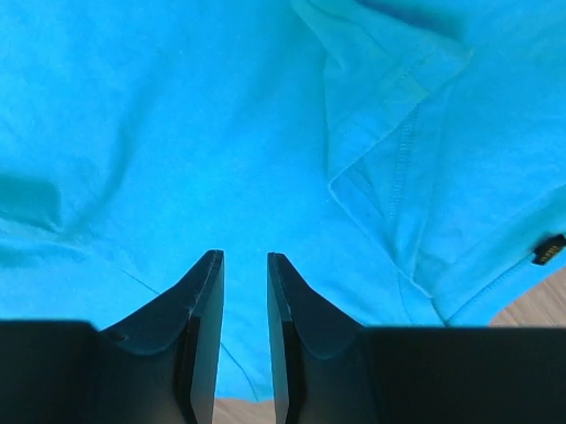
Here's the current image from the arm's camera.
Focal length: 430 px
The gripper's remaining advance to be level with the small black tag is 47mm.
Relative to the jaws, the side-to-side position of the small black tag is 163mm right.
